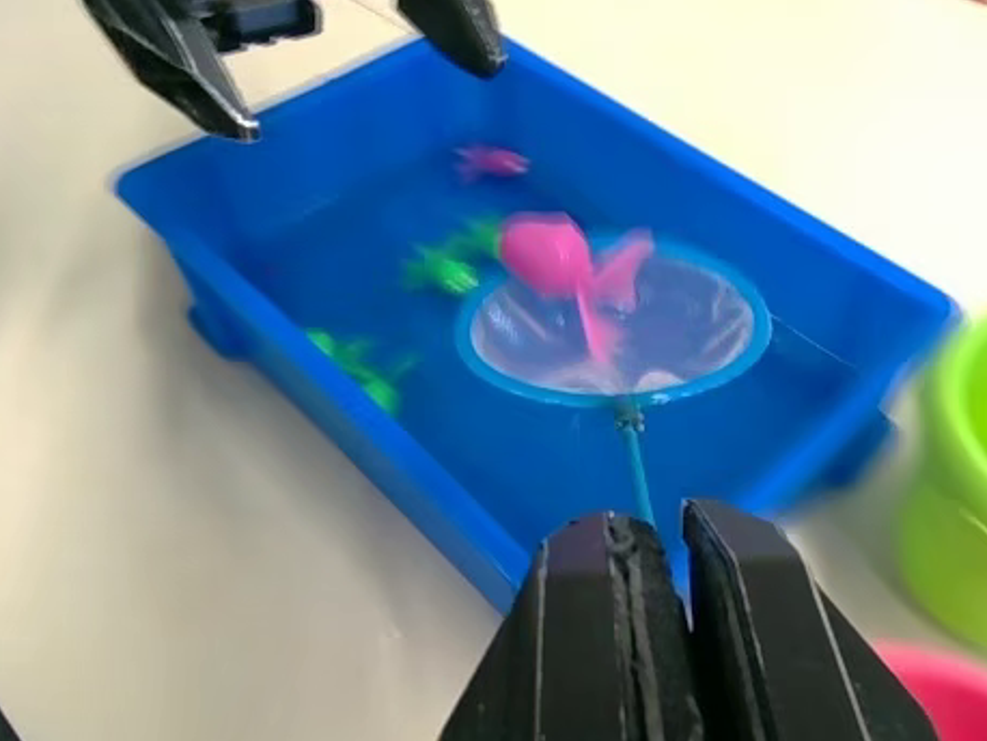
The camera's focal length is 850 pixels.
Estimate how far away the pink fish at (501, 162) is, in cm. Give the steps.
Actual span ≈ 3.7 cm
Edge pixels: (457, 162), (529, 162)
Span in the image = 529 - 457 = 72 px
Distance from the camera = focal length · actual span / span in the image = 850 · 3.7 / 72 = 43.7 cm
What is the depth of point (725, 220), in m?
0.358
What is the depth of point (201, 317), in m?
0.379
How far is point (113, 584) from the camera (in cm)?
32.7
